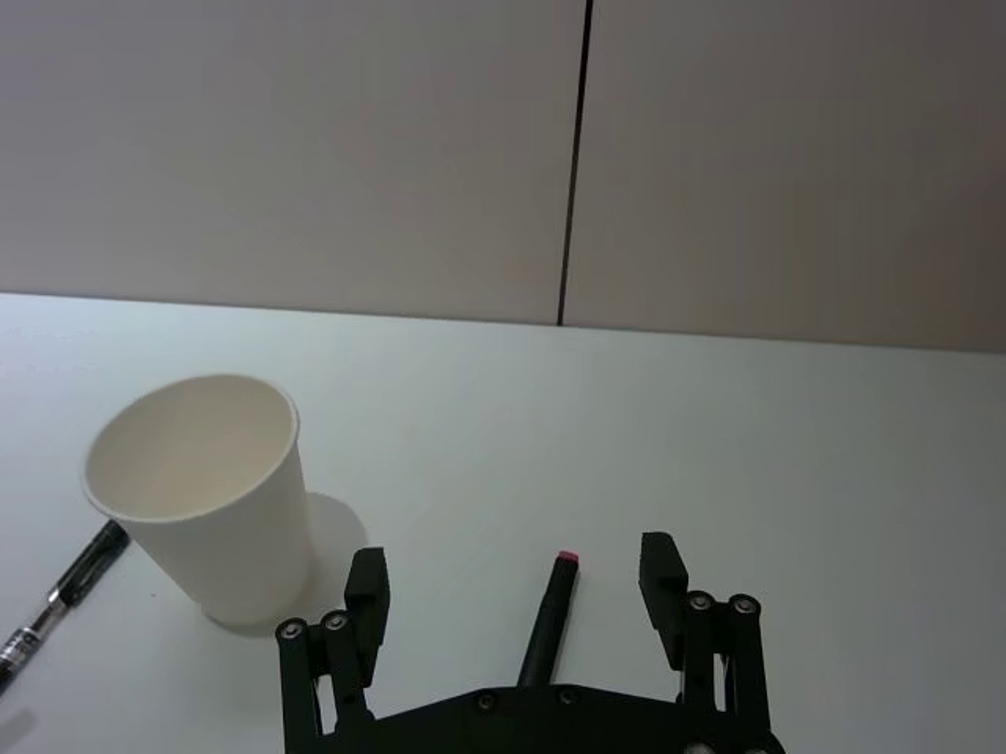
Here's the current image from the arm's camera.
Prompt: Checking: how far is the pen at (110, 542) from my camera right now, in centimetres? Round it.
Response: Looks like 38 cm.

Prompt: I need the width of the cup. (Unit: centimetres) Round it.
Response: Approximately 9 cm.

Prompt: what is distance of the cup to the camera
(Unit: centimetres) Round it.
Response: Estimated at 31 cm.

Prompt: distance from the pen at (110, 542) to the cup at (194, 470), in centimetres? Round it.
Response: My estimate is 12 cm.

